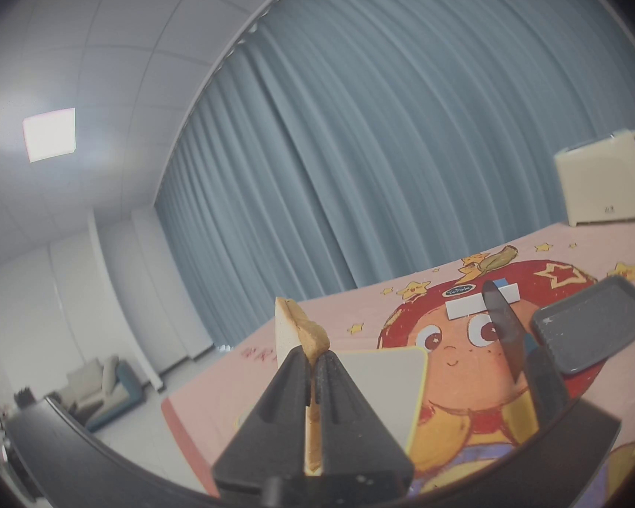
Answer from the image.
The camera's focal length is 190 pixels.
The distance from the camera to the bread at (293, 326) is 0.3 ft.
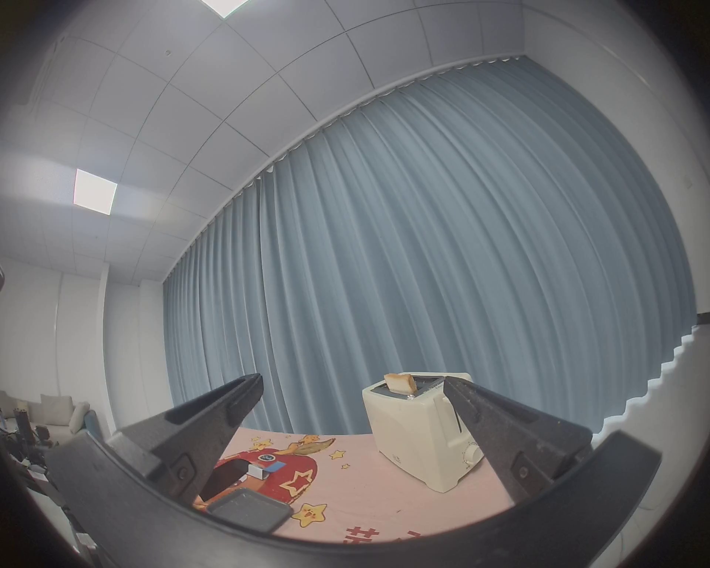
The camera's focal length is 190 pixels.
The distance from the camera to the bread at (401, 382) is 1.0 ft.
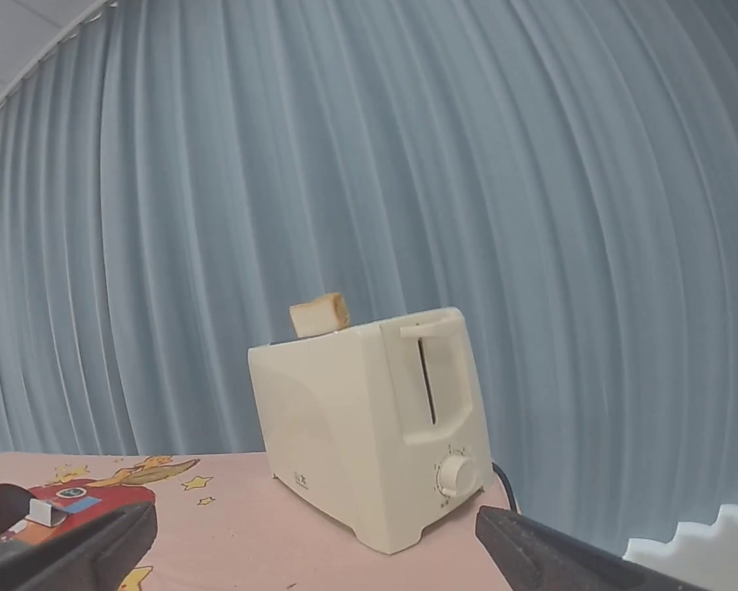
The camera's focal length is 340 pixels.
The distance from the camera to the spot at pixel (44, 171) is 3.9 ft.
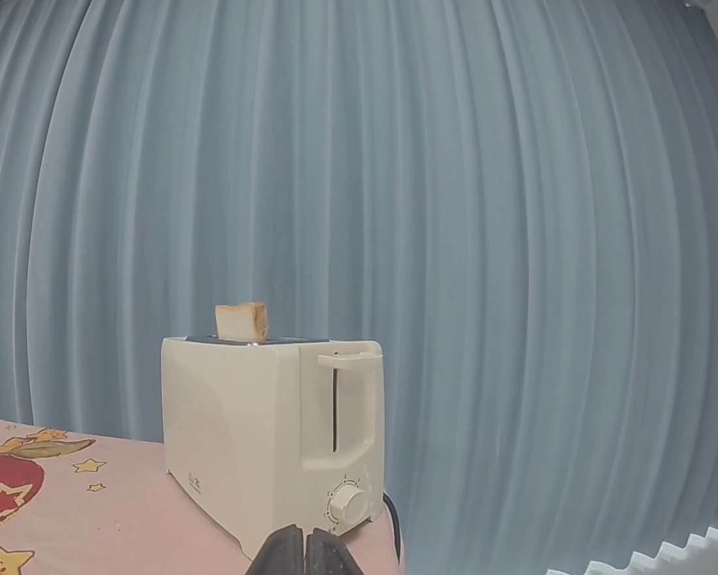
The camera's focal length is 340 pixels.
The distance from the camera to the toaster at (268, 438) is 0.6 ft.
